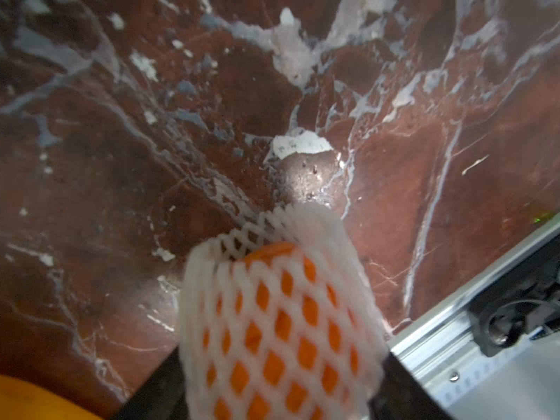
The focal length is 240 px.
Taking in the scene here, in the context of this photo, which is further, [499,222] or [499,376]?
[499,376]

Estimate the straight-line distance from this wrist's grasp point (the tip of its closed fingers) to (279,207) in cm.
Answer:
5.3

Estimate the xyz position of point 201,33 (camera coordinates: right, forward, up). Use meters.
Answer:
(-0.026, 0.078, 0.055)

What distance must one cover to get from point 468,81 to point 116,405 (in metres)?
0.234

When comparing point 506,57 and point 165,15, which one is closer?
point 165,15

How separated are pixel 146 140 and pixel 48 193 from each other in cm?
3.8

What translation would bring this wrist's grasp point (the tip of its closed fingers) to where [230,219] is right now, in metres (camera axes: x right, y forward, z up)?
(-0.022, 0.009, 0.046)

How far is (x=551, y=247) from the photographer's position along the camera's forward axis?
0.574 ft

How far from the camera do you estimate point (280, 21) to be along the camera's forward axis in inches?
3.28

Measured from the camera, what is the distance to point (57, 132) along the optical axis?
0.077 meters

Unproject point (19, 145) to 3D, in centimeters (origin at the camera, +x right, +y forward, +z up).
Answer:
(-8.4, 7.6, 2.0)

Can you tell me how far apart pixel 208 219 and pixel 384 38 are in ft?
0.330

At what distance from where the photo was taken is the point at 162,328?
0.376ft

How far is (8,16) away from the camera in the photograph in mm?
65

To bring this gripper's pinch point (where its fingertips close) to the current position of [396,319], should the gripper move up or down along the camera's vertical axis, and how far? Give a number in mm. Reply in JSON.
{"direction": "down", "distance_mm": 21}

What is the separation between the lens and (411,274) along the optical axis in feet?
0.497

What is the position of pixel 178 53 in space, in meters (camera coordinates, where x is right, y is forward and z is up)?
(-0.034, 0.079, 0.049)

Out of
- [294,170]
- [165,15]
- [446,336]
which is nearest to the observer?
[165,15]

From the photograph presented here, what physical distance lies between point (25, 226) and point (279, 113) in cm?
10.1

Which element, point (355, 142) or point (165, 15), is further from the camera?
point (355, 142)

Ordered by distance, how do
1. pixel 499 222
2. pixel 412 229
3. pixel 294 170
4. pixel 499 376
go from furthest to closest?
pixel 499 376 → pixel 499 222 → pixel 412 229 → pixel 294 170

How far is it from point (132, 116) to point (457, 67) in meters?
0.140

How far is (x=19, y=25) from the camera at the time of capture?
0.066 m

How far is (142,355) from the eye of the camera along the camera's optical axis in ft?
0.383

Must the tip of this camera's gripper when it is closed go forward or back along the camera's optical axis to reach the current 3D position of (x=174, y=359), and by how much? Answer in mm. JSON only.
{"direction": "back", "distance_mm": 18}

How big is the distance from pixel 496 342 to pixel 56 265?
293 millimetres

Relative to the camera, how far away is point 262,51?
0.085 metres
